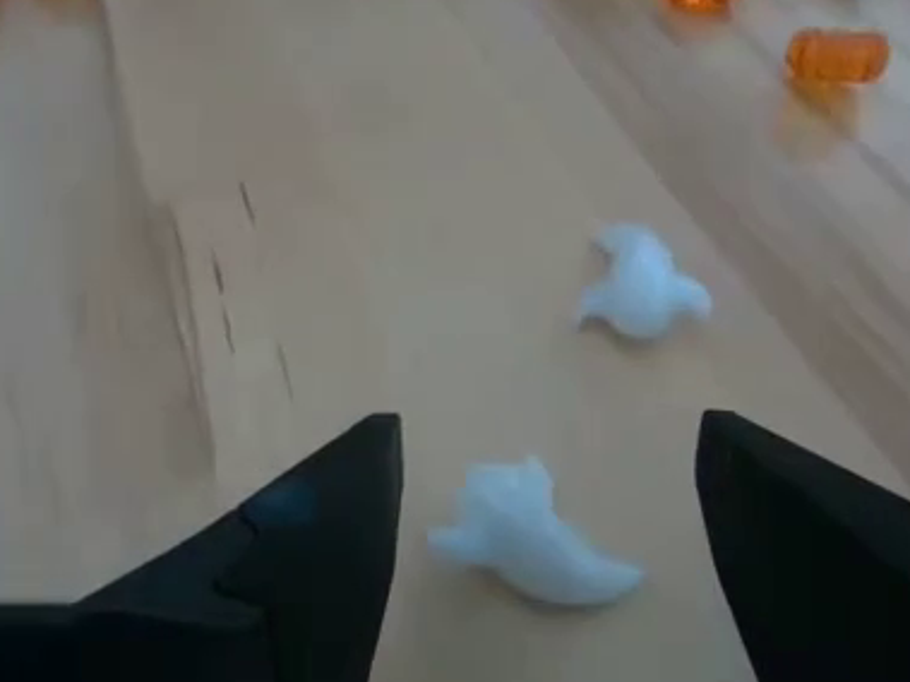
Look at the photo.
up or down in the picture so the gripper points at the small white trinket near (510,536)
down

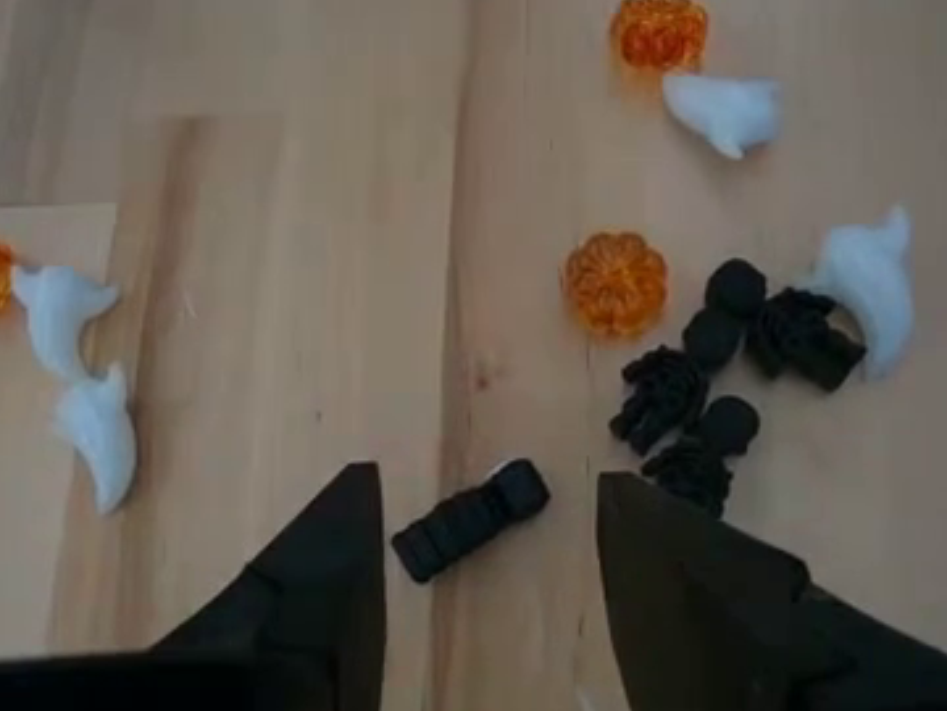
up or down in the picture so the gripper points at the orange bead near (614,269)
up

